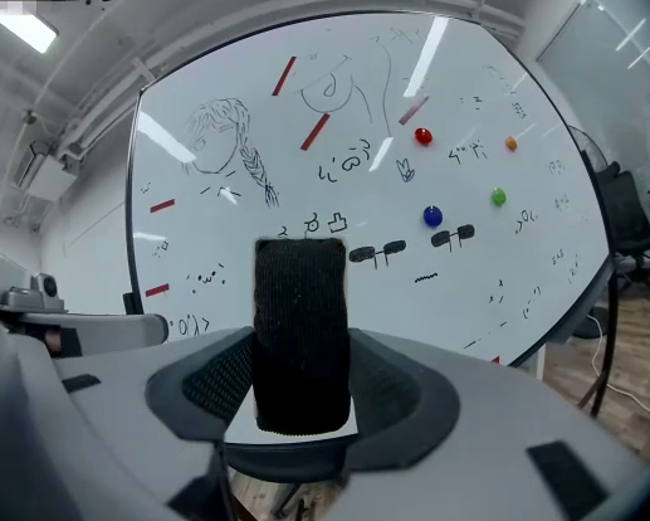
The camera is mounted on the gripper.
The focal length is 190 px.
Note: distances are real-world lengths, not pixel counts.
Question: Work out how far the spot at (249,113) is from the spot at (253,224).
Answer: approximately 21.1 cm

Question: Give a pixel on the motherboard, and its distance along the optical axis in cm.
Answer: not in this picture

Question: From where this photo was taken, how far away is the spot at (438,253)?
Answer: approximately 25.7 cm

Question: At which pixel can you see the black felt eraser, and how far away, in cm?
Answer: (301,292), 9.1 cm

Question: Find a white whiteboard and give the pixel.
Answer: (399,154)

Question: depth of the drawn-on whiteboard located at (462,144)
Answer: approximately 26.0 cm

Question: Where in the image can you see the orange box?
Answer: not in frame

